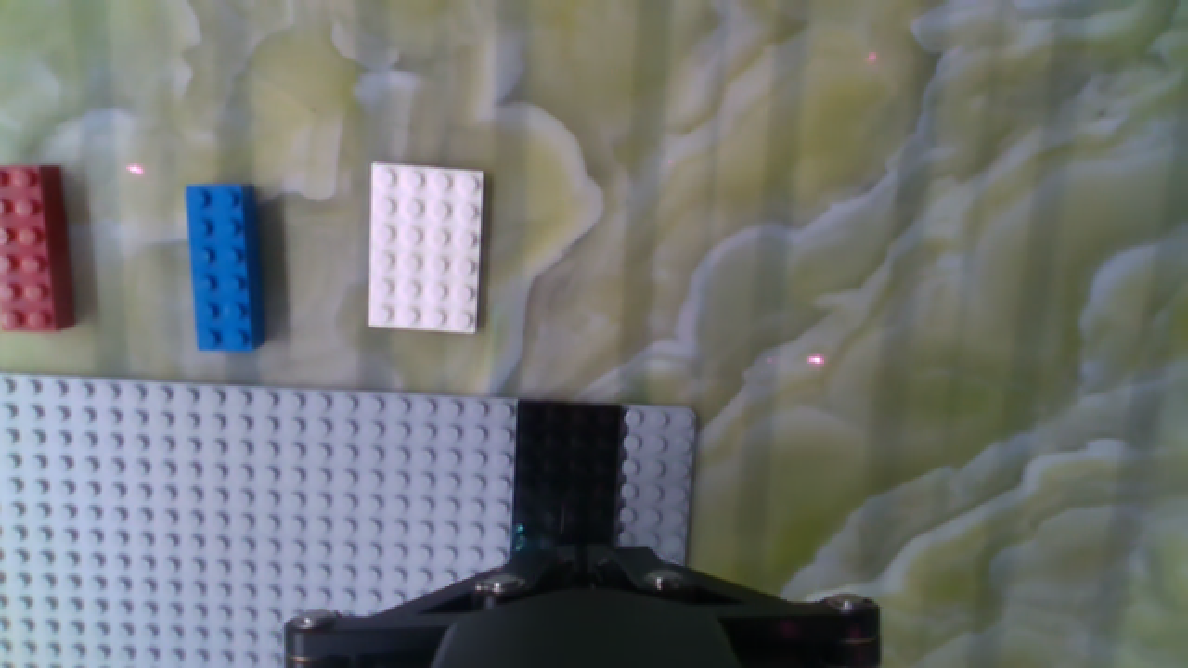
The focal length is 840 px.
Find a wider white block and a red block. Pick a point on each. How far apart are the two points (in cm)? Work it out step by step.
Wider white block: pixel (427, 197), depth ≈ 24.5 cm
Red block: pixel (34, 244), depth ≈ 23.9 cm
Difference in the image plane ≈ 11.2 cm
Depth difference = 24.5 − 23.9 = 0.6 cm
Distance = √(difference in the image plane² + depth difference²) = √(11.2² + 0.6²) = 11.2 cm
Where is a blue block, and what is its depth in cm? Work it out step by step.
Pixel: (219, 205)
Edge pixels: (219, 185), (232, 350)
Span in the image = √((232 − 219)² + (350 − 185)²) = 166 px
Real span ≈ 4.7 cm
Distance from the camera = focal length × real span / span in the image = 840 × 4.7 / 166 = 23.8 cm
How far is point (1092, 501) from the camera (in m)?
0.268
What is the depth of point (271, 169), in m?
0.246
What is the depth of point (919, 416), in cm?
26.2
